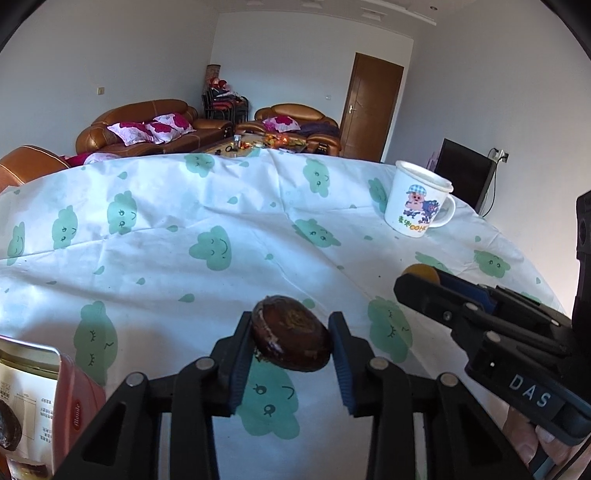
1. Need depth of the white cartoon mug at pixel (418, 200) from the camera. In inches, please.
about 12.0in
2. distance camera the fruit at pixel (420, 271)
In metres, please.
about 0.131m
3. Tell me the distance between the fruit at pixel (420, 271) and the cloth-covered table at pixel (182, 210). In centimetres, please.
about 27.0cm
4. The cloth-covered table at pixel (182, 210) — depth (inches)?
about 10.9in
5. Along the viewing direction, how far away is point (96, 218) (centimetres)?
about 22.3cm
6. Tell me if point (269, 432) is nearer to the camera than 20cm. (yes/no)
yes
